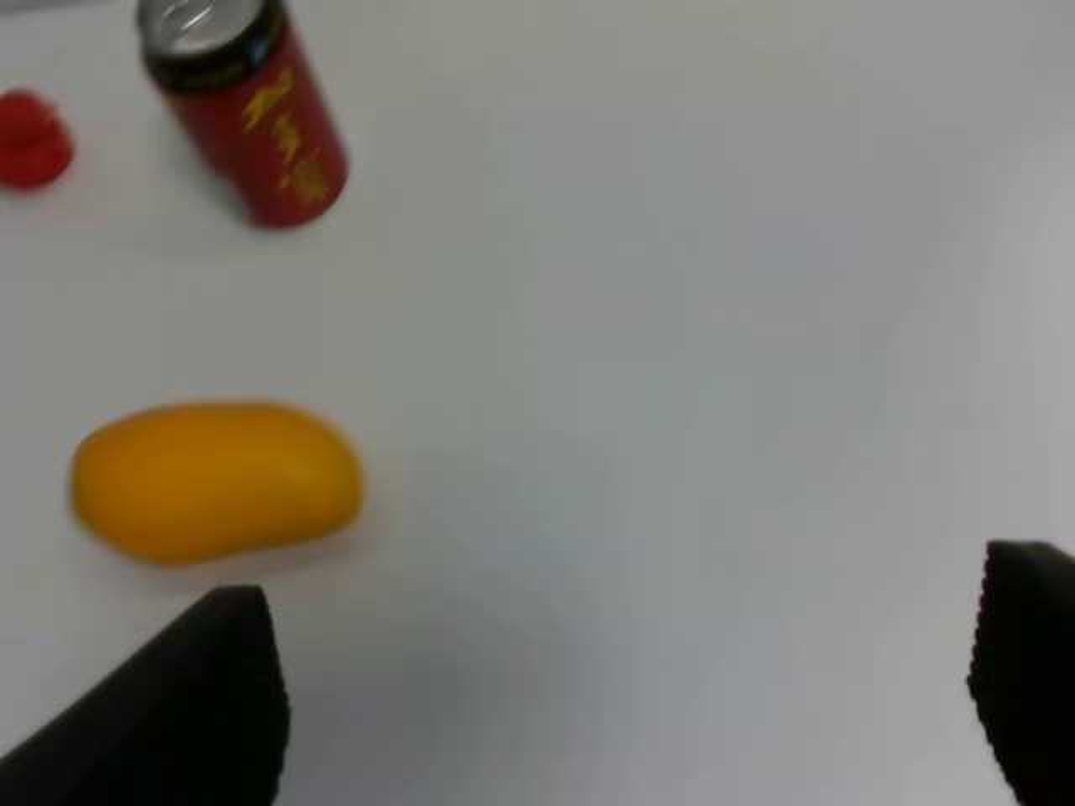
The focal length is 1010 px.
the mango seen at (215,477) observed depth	37.7 centimetres
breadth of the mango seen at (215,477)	5.9 centimetres
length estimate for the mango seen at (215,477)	10.5 centimetres
